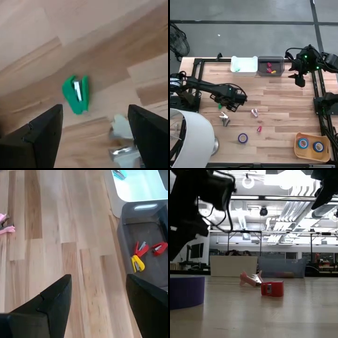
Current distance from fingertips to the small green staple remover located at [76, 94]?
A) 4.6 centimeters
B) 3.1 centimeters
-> A
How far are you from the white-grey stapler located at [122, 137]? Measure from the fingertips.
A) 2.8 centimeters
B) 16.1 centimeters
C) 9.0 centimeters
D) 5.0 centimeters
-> C
